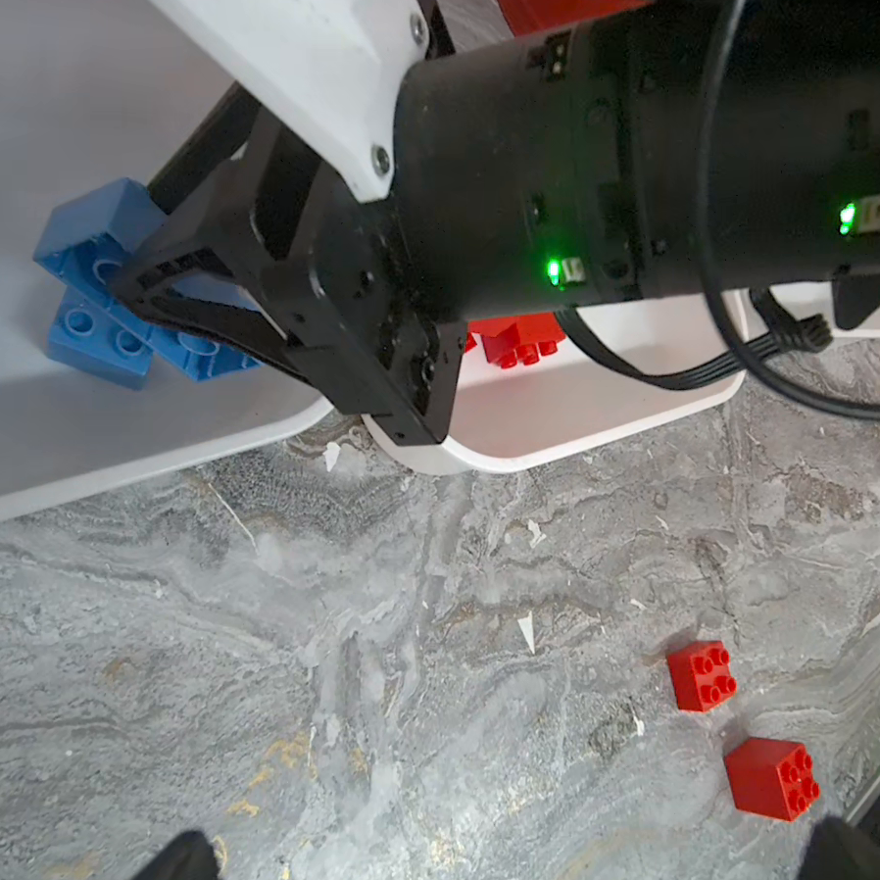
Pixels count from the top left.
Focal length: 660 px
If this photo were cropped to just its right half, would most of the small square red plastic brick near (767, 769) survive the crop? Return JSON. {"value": "yes"}
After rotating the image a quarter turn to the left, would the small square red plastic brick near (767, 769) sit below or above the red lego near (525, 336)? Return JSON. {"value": "above"}
